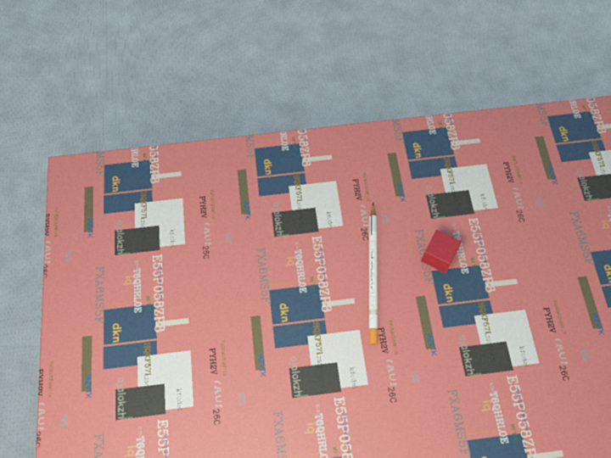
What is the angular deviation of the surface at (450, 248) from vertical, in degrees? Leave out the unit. 90
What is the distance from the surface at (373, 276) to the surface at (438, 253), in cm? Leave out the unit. 7
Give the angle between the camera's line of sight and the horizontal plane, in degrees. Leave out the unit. 67
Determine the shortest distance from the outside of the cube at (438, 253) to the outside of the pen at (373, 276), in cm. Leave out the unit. 4
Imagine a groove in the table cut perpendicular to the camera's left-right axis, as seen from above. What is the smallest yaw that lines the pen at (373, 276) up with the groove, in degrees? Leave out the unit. 4
